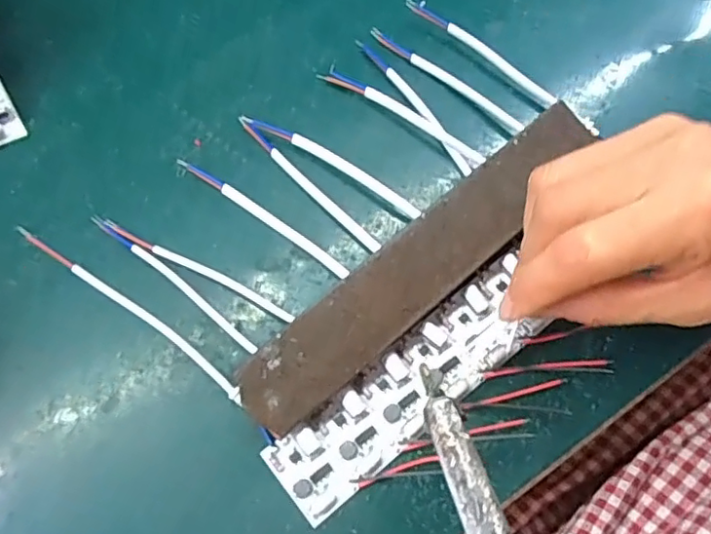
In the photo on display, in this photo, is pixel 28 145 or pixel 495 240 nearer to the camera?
pixel 495 240

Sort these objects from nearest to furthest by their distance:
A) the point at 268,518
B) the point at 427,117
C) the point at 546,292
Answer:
the point at 546,292
the point at 268,518
the point at 427,117

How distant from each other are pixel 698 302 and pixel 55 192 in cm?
28.9

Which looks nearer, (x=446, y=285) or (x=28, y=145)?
(x=446, y=285)

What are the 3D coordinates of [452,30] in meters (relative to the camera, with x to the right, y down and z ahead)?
(0.052, -0.127, 0.327)

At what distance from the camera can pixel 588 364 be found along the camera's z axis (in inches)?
10.52

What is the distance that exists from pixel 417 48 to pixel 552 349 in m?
0.17

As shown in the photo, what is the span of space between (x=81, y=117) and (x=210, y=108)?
0.221ft

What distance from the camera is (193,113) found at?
31.9cm

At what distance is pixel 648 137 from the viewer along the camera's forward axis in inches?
8.52

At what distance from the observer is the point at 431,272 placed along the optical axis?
0.27 metres

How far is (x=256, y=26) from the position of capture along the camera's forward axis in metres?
0.34

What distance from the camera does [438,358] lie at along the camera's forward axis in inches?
10.79

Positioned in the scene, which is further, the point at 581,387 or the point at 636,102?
the point at 636,102

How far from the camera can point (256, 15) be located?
1.116 ft

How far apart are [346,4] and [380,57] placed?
41mm

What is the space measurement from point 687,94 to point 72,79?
0.33 m

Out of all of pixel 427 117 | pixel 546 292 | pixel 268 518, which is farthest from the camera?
pixel 427 117

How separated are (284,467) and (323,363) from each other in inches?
1.90

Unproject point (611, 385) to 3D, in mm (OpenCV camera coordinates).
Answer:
(113, 52, 269)

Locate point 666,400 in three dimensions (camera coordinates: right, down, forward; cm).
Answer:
(17.5, 7.5, 34.2)

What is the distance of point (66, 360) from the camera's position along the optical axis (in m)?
0.27

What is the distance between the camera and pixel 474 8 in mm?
340
